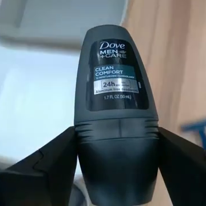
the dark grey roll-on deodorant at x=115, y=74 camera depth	9.6 centimeters.
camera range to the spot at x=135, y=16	28.8 centimeters.
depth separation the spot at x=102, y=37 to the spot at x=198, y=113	13.9 centimeters.
